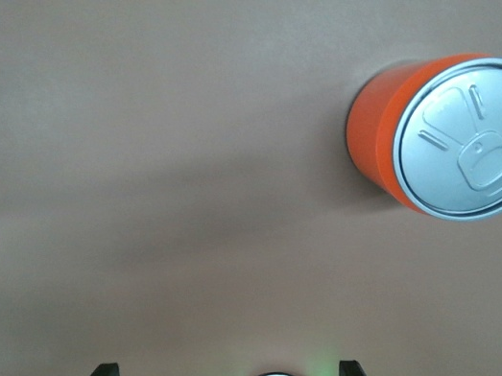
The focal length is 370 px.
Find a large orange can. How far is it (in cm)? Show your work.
Location: (454, 133)
Opposite edges: (452, 56), (452, 219)
Apparent size = 219 - 56 = 163 px
True size ≈ 16.8 cm
Distance = focal length × true size / apparent size = 370 × 16.8 / 163 = 38.1 cm
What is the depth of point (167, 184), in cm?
60.7
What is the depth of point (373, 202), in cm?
60.7
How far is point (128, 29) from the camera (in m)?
0.527
